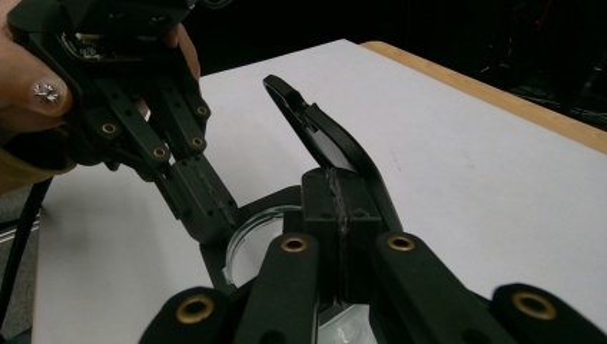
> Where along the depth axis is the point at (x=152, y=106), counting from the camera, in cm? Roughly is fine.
17 cm
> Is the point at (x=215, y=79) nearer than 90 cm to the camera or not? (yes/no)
Yes
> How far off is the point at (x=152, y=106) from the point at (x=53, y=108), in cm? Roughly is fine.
4 cm
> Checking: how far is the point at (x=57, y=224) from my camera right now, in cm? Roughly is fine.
27 cm
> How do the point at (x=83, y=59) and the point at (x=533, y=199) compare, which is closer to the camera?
The point at (x=83, y=59)
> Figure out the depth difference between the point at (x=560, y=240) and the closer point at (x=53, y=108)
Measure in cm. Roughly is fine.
10 cm
